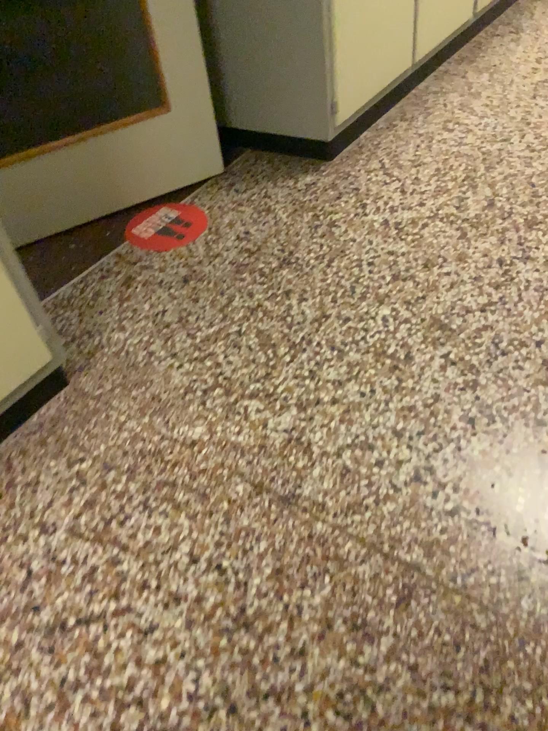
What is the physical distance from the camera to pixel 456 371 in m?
1.55

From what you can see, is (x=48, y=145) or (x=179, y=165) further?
(x=179, y=165)

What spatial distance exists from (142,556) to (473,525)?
0.69 m

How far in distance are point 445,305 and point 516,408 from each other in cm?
40

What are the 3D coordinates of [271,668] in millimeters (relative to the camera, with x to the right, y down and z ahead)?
(-3, 562, 1094)

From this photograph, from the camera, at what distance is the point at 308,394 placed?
1.54 metres

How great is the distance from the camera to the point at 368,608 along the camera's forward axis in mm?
1149

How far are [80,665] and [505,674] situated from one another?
0.77 metres

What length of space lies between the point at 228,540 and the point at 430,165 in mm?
1642

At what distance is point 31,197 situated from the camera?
6.75 ft

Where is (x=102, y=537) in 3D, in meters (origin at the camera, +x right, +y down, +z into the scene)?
(-0.37, 0.39, 1.31)

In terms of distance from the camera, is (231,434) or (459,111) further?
(459,111)

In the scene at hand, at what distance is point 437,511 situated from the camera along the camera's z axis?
128 centimetres

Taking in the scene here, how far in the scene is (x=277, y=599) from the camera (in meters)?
1.18

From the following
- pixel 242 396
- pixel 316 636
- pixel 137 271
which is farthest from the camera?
pixel 137 271

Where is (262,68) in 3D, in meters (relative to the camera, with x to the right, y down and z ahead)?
(-0.04, -1.04, 2.18)

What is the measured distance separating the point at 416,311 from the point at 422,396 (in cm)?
32

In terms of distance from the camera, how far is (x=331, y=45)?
2045 mm

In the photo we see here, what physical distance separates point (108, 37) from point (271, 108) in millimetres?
734

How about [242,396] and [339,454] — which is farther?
[242,396]

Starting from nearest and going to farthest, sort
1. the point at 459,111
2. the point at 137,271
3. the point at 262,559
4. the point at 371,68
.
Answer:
1. the point at 262,559
2. the point at 137,271
3. the point at 371,68
4. the point at 459,111

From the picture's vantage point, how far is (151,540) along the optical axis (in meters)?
1.30

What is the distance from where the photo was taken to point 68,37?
2518 mm
